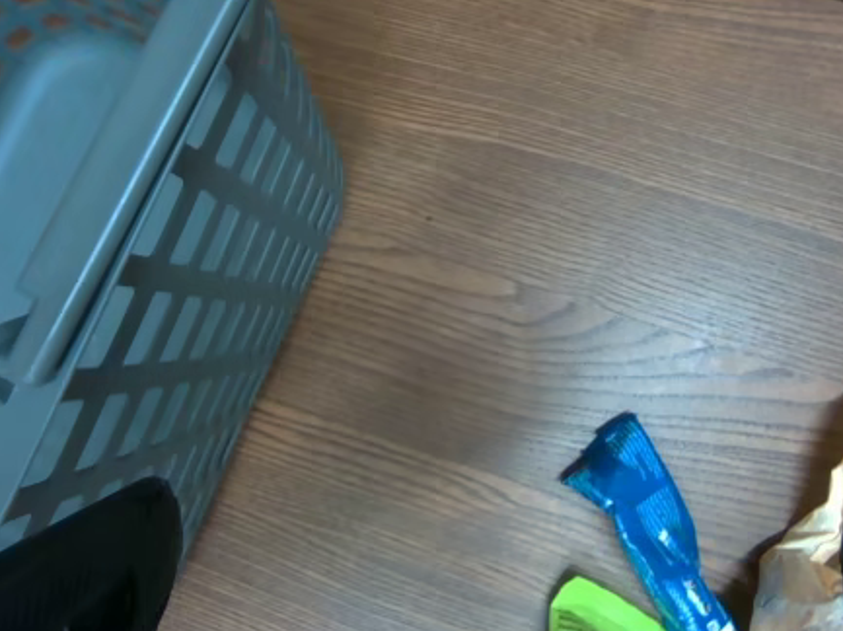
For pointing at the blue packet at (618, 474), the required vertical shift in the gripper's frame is down.
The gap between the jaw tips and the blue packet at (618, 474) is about 0.302 m.
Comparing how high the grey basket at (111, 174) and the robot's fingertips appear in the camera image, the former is higher.
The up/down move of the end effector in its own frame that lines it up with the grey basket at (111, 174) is 0.033 m up.
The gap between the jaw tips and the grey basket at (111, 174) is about 0.118 m.
